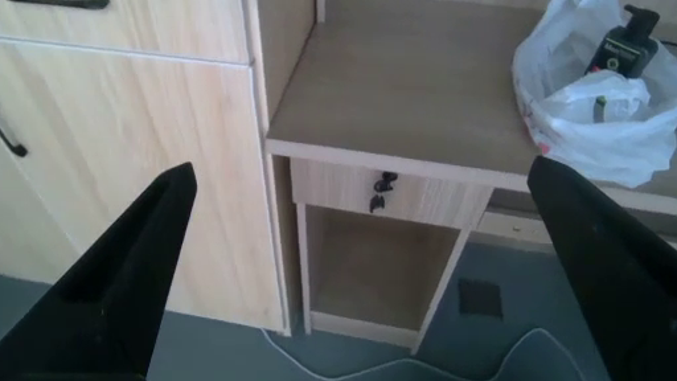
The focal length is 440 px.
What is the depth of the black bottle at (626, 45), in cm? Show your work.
Real size ≈ 6.1 cm
Endpoints: (607, 33), (649, 61)
Apparent size = √((649 − 607)² + (61 − 33)²) = 50 px
Distance = focal length × real size ÷ apparent size = 440 × 6.1 ÷ 50 = 53.7 cm
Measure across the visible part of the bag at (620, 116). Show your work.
Real size ≈ 25.6 cm
Endpoints: (534, 29), (668, 164)
Apparent size = √((668 − 534)² + (164 − 29)²) = 190 px
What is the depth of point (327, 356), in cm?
99.3
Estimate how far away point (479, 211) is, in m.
0.592
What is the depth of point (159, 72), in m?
0.505
